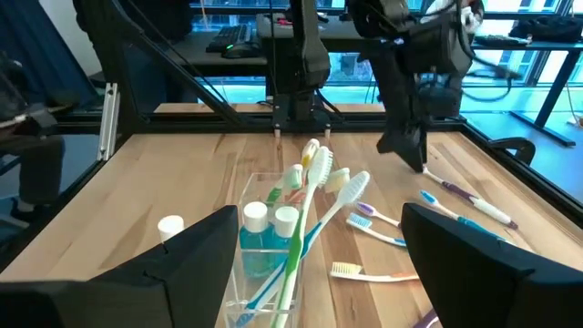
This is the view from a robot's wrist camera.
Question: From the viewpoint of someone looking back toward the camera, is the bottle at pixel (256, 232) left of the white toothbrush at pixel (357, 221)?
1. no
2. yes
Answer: 1.

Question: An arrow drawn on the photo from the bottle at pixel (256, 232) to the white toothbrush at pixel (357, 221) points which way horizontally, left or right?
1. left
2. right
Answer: 2.

